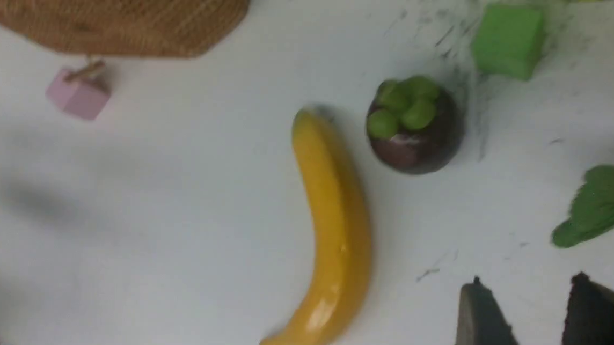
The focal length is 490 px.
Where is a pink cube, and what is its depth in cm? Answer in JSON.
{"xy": [79, 97], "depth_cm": 46.1}
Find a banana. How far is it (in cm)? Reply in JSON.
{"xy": [327, 310], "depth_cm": 31.9}
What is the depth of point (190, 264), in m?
0.410
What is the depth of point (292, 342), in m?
0.341
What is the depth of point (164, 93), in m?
0.463
